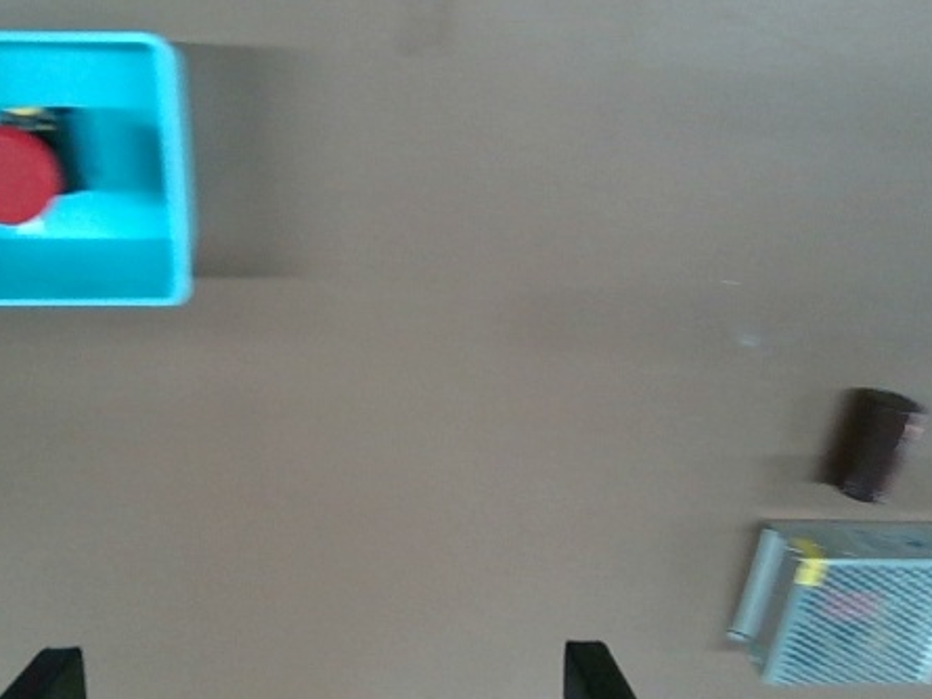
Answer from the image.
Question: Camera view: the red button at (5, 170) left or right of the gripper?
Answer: left

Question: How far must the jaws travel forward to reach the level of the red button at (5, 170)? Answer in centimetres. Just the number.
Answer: 16.6

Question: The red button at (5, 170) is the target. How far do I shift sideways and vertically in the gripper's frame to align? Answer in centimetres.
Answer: 13.9 to the left / 12.2 up

